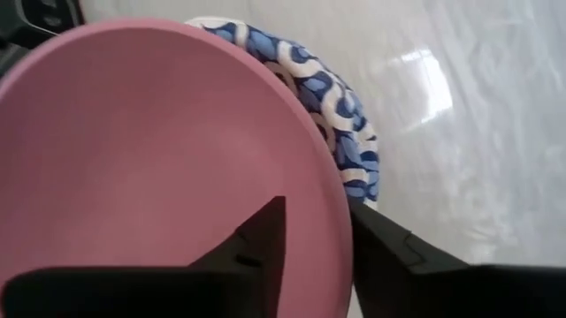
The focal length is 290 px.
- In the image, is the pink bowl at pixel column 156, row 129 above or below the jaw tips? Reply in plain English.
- The pink bowl at pixel column 156, row 129 appears above the jaw tips in the image.
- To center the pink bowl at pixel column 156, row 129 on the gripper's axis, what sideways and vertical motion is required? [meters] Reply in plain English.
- Depth aside, aligning with the pink bowl needs a move of 0.072 meters to the left and 0.023 meters up.
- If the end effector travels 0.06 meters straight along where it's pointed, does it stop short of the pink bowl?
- no
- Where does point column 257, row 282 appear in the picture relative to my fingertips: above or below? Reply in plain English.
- Point column 257, row 282 appears below the fingertips in the picture.
